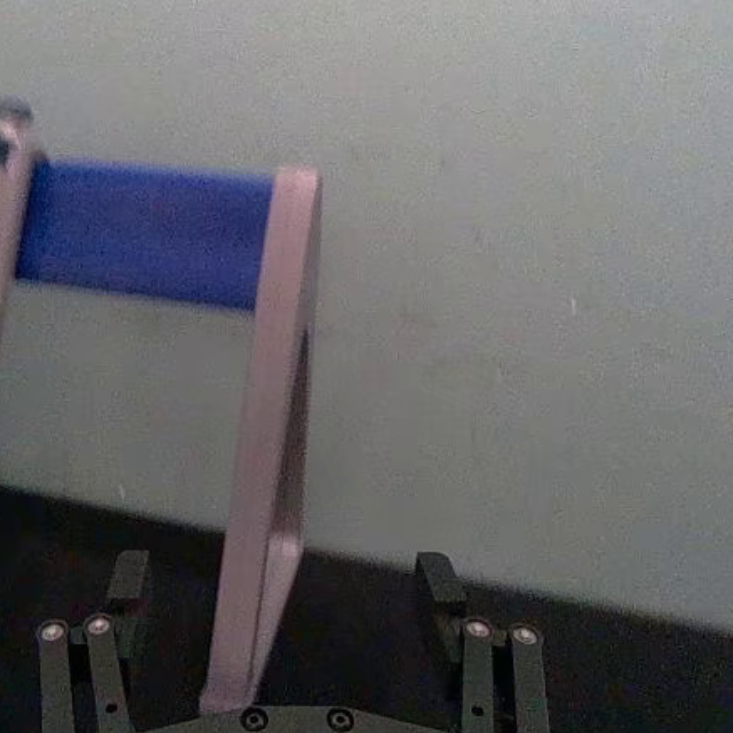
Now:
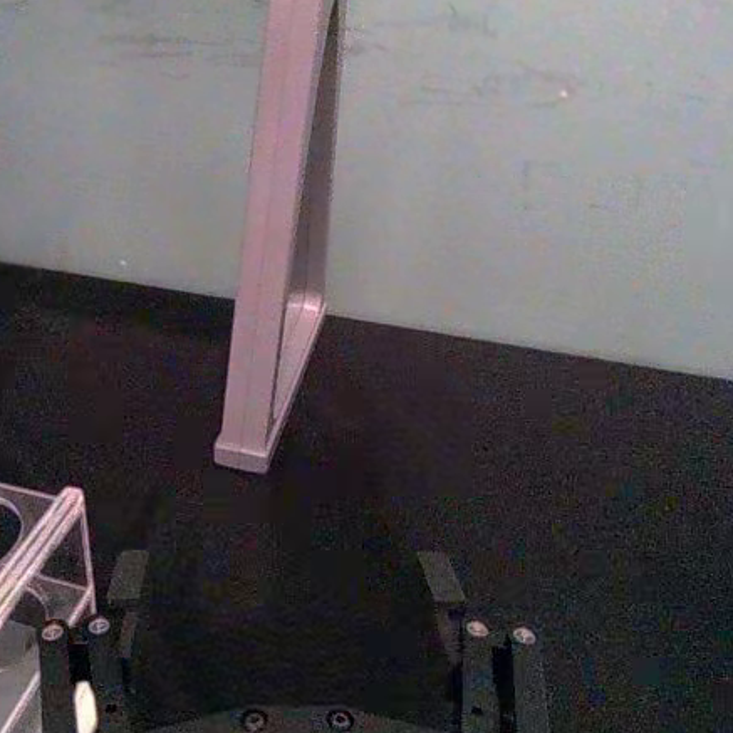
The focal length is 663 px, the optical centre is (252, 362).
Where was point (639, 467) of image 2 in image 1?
[591, 716]
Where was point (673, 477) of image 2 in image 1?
[622, 728]
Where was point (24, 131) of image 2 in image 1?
[44, 380]
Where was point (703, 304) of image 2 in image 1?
[641, 547]
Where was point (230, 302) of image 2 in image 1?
[219, 536]
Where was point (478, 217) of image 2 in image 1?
[437, 467]
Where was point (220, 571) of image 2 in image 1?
out of view
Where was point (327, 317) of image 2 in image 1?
[306, 558]
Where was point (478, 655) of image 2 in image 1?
on the gripper
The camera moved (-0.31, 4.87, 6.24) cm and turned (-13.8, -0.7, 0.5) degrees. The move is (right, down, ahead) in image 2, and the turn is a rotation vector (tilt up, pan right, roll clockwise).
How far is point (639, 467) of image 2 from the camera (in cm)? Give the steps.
Same point in image 1: (591, 716)
Lens distortion: small
Without the rotation = (591, 716) rotated by (13.8, 0.7, -0.5) degrees = (572, 530)
Disparity in x = 572 - 639 = -67 px
Pixels from centre = 572 - 252 = 320 px
Depth = (focal length * move right - pixels from centre * move ahead) / disparity = (663 * (-0.31) - 320 * 6.24) / (-67) = (-205.53 - 1996.8) / (-67) = -2202.33 / (-67) = 32.9 cm
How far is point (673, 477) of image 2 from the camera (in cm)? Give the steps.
Same point in image 1: (622, 728)
Lens distortion: small
Without the rotation = (622, 728) rotated by (13.8, 0.7, -0.5) degrees = (600, 540)
Disparity in x = 600 - 673 = -73 px
Pixels from centre = 600 - 252 = 348 px
Depth = (focal length * move right - pixels from centre * move ahead) / disparity = (663 * (-0.31) - 348 * 6.24) / (-73) = (-205.53 - 2171.52) / (-73) = -2377.05 / (-73) = 32.6 cm
